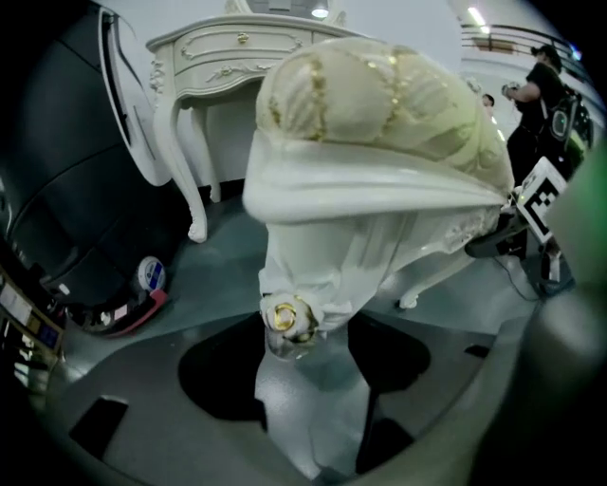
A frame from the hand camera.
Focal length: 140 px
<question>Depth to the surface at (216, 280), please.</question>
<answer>approximately 0.431 meters</answer>
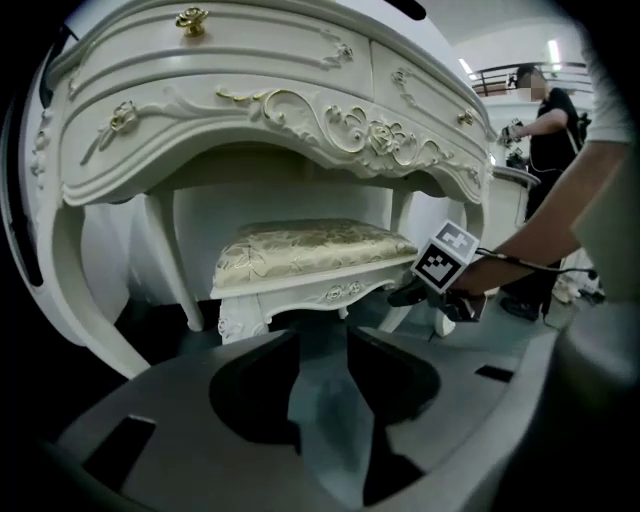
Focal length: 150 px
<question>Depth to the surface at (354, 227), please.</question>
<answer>approximately 0.290 meters</answer>
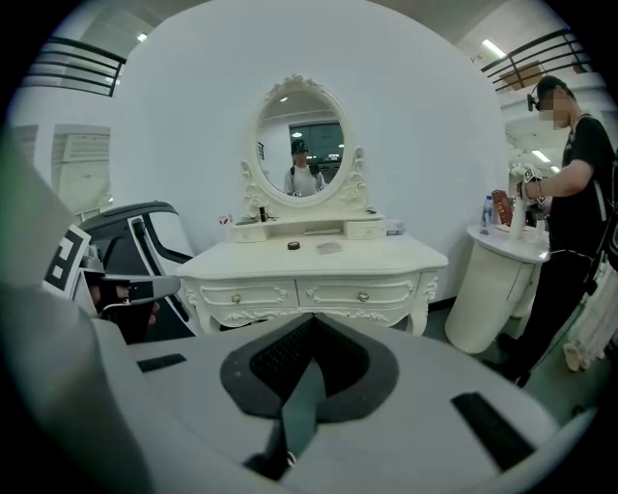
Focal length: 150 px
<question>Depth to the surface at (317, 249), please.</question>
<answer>approximately 0.536 meters</answer>
